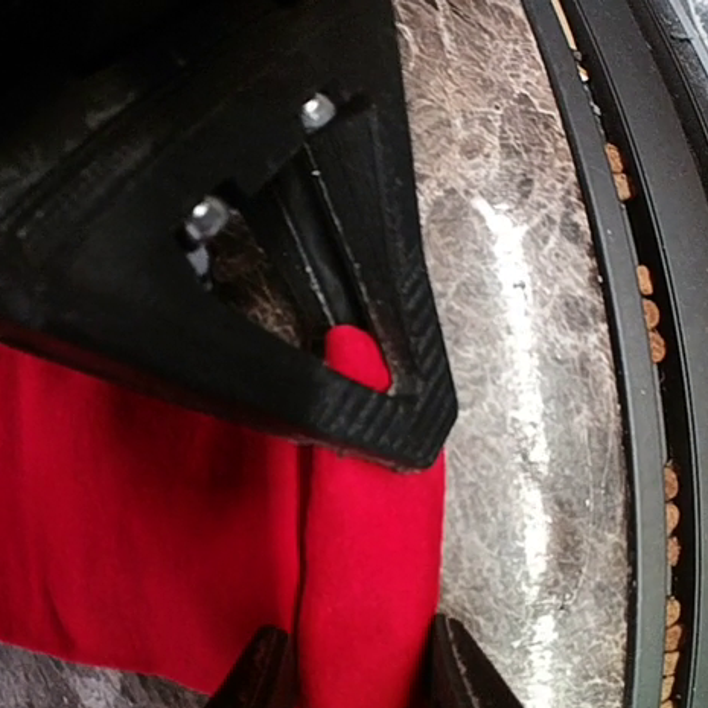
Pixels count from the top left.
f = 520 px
left-right and up-down from the gripper axis to the red fabric at pixel [122, 532] (cm):
left by 5, then up by 1
TCP advance needed to reach the red fabric at pixel [122, 532] (cm):
2
